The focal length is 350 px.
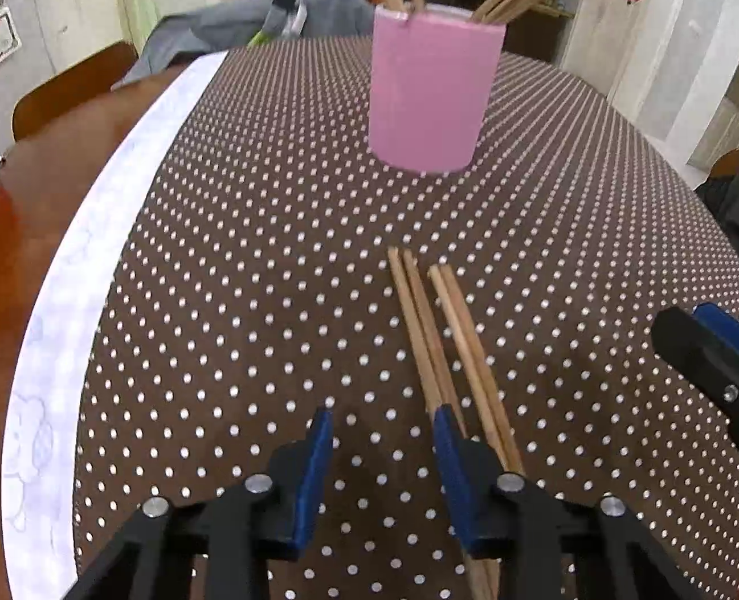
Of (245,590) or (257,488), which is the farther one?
(257,488)

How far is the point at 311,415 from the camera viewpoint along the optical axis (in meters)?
0.131

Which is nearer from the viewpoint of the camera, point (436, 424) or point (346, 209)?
point (436, 424)

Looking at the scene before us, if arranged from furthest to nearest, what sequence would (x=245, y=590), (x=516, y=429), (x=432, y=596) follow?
(x=516, y=429), (x=432, y=596), (x=245, y=590)

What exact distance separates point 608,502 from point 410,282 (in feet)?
0.418

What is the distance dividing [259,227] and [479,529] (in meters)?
0.177

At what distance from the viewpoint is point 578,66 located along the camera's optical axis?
2.386 metres

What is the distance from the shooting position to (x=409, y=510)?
111 mm

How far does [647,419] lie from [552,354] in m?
0.067

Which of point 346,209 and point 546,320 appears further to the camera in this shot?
point 346,209

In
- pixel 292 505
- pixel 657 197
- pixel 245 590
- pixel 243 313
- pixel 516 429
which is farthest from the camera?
pixel 657 197

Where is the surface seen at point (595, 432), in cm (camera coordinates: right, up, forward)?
(10.2, -5.8, 12.7)

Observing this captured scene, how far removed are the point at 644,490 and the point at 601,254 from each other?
146 mm

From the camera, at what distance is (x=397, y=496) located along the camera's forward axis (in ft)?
0.374

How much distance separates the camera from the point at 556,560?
0.150 feet

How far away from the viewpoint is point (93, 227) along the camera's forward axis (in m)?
0.191

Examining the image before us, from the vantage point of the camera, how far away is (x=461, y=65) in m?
0.154

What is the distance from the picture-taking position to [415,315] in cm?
15.5

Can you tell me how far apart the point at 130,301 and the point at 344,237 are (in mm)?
123

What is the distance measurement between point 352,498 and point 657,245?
0.273 meters

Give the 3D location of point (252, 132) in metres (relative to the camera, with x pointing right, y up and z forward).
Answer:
(-0.094, 0.136, 0.248)

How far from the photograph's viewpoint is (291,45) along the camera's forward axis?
1.333 ft

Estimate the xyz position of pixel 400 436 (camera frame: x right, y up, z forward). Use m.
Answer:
(0.012, -0.052, 0.127)
